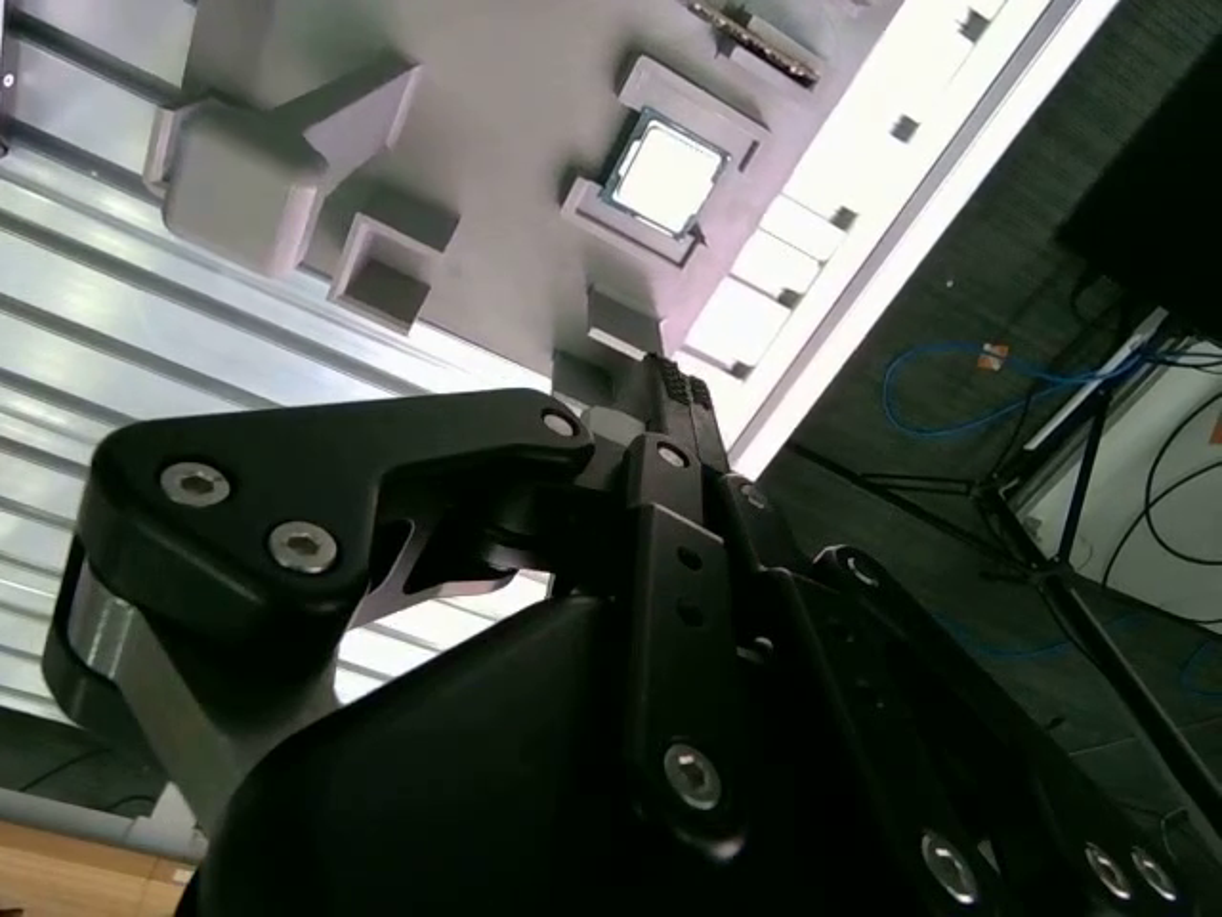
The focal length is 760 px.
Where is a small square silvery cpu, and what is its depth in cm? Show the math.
Location: (669, 170)
Edges: (643, 219), (686, 132)
Size in the image = √((686 − 643)² + (219 − 132)²) = 97 px
Real size ≈ 3.5 cm
Depth = focal length × real size / size in the image = 760 × 3.5 / 97 = 27.4 cm
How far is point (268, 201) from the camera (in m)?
0.163
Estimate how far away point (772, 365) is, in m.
0.352
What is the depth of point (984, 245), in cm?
118.9
